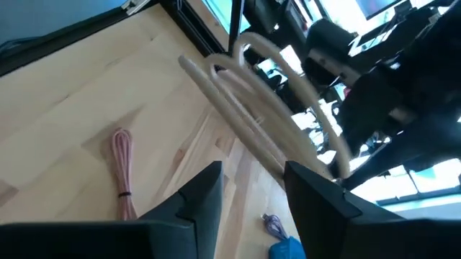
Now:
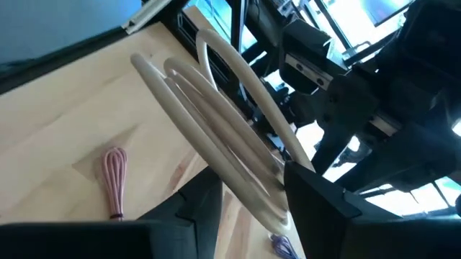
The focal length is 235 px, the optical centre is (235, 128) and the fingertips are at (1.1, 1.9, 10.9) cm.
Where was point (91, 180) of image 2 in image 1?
[100, 159]
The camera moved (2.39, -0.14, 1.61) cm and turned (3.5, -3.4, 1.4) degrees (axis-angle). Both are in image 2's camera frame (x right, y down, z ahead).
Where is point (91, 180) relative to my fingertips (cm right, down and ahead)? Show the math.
In image 1: (100, 159)
Lens distortion: small
Corrected for the turn = (100, 159) rotated by (-3.5, 3.4, -1.4) degrees = (118, 176)
Shift in x = 118 - 91 = 27 px
Pixels from centre = 118 - 235 = -117 px
Depth = (focal length · move right - pixels from centre · move ahead) / shift = (235 · 2.39 - (-117) · 1.61) / 27 = (561.65 - (-188.37)) / 27 = 750.02 / 27 = 27.8 cm
Right of the camera ≈ -17.2 cm
Down from the camera ≈ 6.2 cm
From the fingertips = (right, down, depth) - fingertips = (-17.2, 6.2, 27.8) - (1.1, 1.9, 10.9) = (-18.3, 4.3, 16.9) cm
Is that point where the fingertips would close? no
